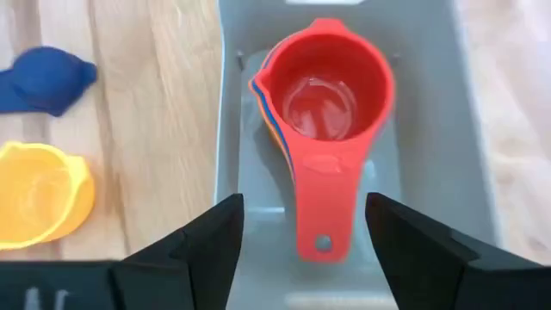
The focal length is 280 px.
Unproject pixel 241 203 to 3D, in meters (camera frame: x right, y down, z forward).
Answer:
(-0.013, 0.016, 0.098)

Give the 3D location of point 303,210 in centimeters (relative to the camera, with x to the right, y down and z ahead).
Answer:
(1.4, 2.8, 14.7)

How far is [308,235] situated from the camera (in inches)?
5.82

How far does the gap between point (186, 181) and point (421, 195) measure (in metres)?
0.17

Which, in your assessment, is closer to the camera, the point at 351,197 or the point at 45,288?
the point at 45,288

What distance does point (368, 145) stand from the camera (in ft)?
0.48

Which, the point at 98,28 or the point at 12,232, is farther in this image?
the point at 98,28

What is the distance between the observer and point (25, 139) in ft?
0.70

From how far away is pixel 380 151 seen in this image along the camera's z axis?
0.21m

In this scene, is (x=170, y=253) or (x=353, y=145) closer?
(x=170, y=253)

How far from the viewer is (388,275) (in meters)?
0.09

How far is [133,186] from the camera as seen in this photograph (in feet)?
0.68

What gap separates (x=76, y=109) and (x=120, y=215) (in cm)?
9.5

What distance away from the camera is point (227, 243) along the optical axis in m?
0.08

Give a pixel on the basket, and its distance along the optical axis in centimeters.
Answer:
(469, 185), 15.3 centimeters

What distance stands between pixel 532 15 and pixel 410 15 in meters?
0.16

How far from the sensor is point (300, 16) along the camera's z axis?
198mm

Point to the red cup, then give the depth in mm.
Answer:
(331, 95), 187 mm

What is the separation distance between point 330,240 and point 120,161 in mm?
165
